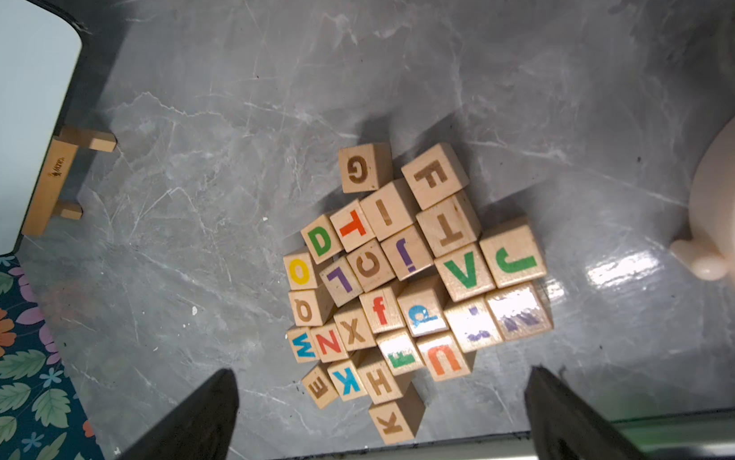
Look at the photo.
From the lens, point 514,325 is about 18.4 cm away.
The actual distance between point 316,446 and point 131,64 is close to 45.1 cm.
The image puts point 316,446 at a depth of 33.4 cm.
